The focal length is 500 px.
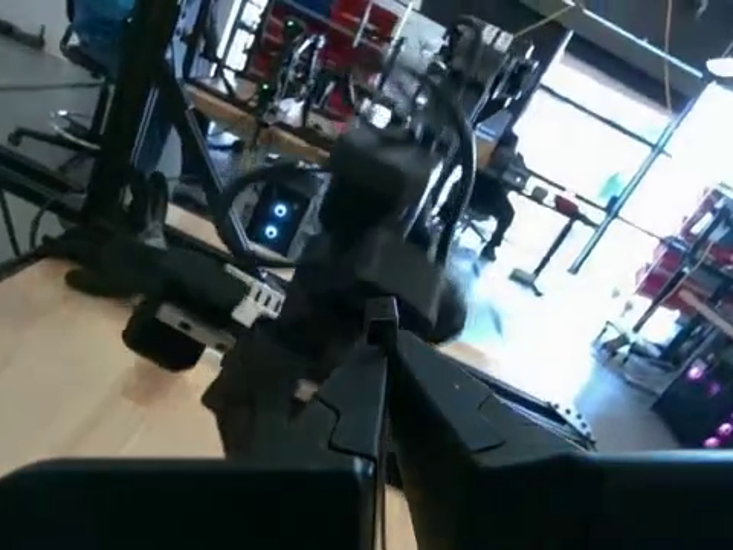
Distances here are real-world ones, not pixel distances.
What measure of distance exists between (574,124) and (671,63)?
0.825 metres

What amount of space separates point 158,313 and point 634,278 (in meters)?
5.170

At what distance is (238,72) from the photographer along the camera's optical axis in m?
2.340

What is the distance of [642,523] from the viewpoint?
1.44 inches

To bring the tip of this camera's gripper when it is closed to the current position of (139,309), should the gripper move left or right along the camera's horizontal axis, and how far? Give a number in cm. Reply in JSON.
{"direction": "left", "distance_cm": 11.4}

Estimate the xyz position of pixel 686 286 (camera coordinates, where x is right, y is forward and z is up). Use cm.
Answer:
(235.5, 370.1, -8.4)

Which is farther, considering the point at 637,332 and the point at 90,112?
the point at 637,332

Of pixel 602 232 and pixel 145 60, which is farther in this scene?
pixel 602 232

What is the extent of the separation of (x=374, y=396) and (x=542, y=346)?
364.0 centimetres

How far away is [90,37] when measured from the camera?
6.844 feet

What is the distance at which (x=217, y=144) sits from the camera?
211.7cm

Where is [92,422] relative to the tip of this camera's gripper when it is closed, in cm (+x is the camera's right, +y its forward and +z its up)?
(-23.1, 28.7, -10.3)

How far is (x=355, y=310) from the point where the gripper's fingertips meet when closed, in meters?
0.126

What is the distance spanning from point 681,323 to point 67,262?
431.0 centimetres

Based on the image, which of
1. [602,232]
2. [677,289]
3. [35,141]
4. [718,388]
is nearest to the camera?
[35,141]

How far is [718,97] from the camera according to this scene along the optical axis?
4007mm

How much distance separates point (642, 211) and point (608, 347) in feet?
4.426

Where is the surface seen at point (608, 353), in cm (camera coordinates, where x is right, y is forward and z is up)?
(185.6, 385.4, -60.4)

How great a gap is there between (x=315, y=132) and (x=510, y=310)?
2254mm

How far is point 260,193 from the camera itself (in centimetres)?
240.9

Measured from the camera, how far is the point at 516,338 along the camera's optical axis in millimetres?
3376

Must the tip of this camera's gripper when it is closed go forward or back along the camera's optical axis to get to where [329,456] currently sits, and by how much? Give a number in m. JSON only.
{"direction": "back", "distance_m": 0.052}

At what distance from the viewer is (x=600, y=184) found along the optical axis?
4.546m

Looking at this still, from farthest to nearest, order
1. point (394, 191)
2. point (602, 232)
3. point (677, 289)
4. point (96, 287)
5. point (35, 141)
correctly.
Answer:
1. point (602, 232)
2. point (677, 289)
3. point (35, 141)
4. point (96, 287)
5. point (394, 191)

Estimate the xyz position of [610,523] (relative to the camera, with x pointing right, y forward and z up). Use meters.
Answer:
(0.018, 0.037, -0.018)

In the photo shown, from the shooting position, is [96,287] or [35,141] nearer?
[96,287]

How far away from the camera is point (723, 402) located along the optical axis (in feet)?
9.893
